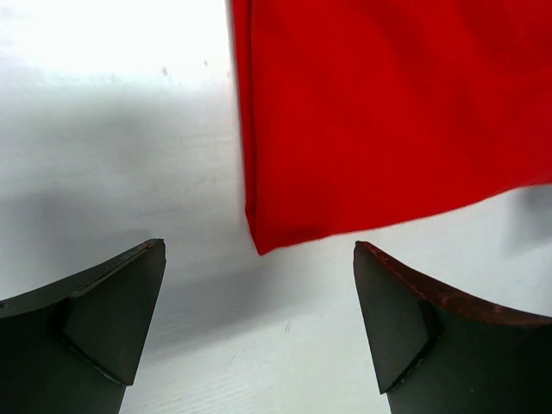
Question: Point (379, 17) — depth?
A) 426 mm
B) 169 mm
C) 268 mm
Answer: B)

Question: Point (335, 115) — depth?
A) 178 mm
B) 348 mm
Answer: A)

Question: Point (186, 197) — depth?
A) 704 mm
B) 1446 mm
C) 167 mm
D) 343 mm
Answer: C)

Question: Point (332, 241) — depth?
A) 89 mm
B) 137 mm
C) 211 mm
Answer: C)

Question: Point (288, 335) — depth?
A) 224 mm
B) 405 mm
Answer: A)

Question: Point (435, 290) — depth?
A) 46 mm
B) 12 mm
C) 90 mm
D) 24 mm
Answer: C)

